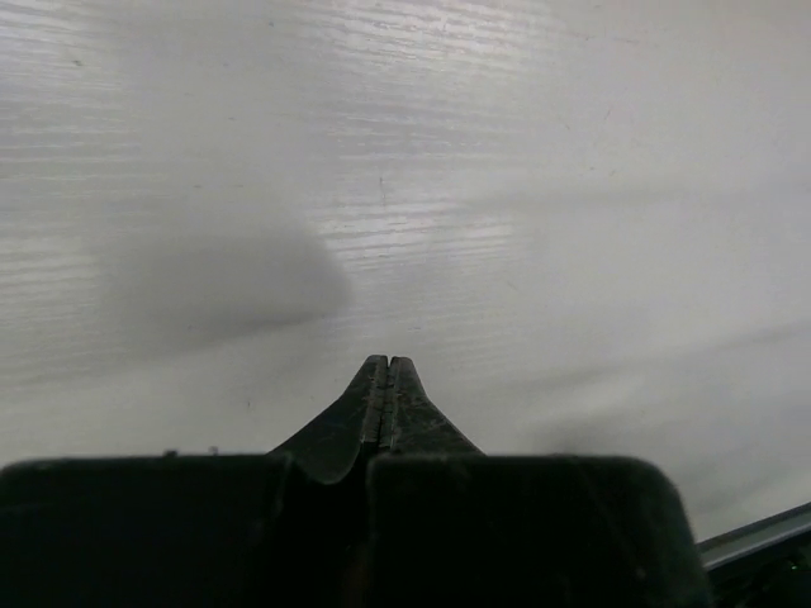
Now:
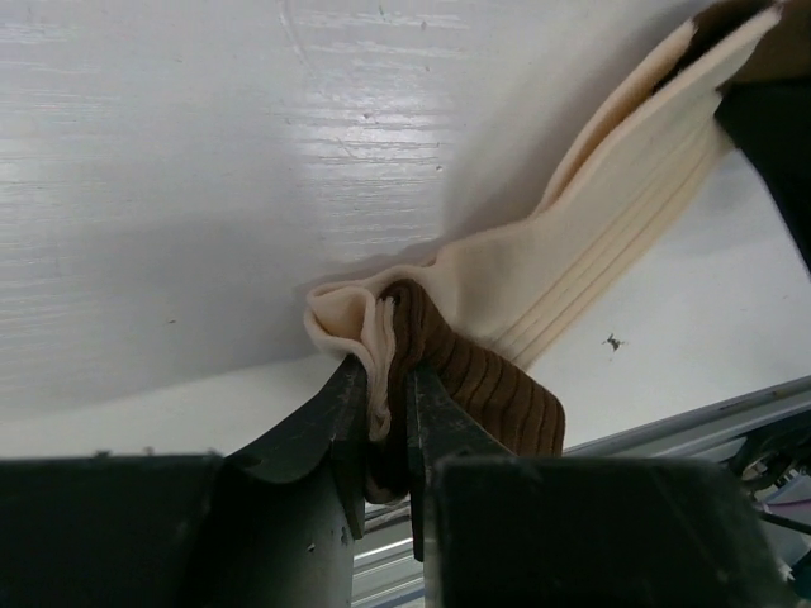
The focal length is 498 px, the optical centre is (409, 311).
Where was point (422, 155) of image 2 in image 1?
hidden
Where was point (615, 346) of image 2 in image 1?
hidden
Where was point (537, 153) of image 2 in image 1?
hidden
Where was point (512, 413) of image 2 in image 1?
out of view
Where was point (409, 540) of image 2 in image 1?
on the gripper
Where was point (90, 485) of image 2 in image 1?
on the gripper
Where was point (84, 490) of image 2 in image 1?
on the gripper
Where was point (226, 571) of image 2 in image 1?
on the gripper
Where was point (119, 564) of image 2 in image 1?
on the gripper
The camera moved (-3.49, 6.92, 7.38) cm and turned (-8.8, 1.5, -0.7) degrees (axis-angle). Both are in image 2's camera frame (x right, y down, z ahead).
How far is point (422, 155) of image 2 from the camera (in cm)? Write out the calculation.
Same point in image 1: hidden, so can't triangulate
Depth ≈ 13.3 cm
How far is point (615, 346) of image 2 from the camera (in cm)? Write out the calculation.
Same point in image 1: hidden, so can't triangulate
Depth ≈ 22.3 cm
